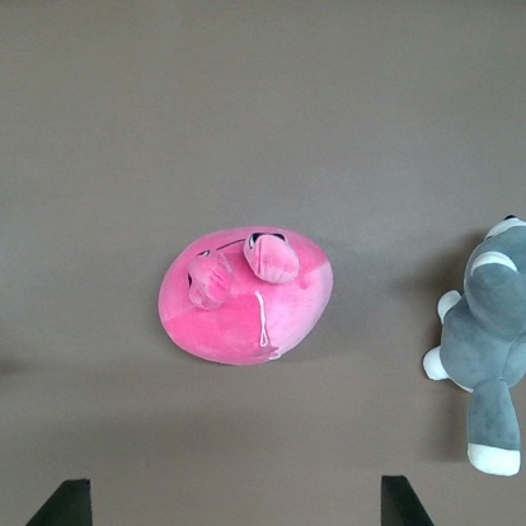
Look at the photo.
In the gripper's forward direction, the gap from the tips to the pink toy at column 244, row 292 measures 30.2 centimetres.
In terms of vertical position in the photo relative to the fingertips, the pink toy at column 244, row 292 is further up.
